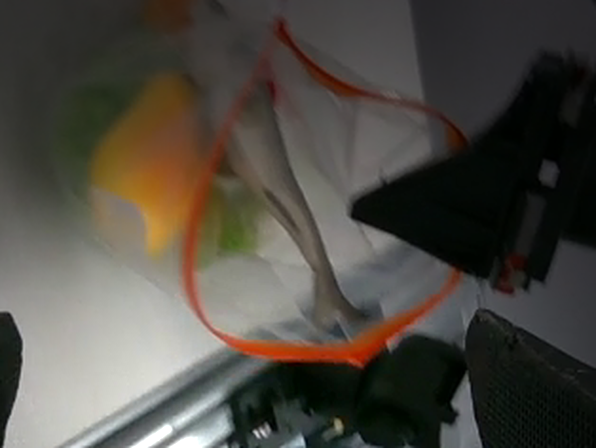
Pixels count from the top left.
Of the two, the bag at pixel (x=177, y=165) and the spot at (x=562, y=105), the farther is the bag at pixel (x=177, y=165).
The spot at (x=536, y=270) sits 322 mm from the camera.
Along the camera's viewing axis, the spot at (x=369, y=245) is 709 mm out.
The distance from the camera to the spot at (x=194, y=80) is 414 mm.
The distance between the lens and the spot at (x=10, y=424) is 444 mm.
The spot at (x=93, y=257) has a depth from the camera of 481 mm.
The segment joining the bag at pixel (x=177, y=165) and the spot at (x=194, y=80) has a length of 51 mm.
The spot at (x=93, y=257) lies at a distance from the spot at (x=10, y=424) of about 117 mm.
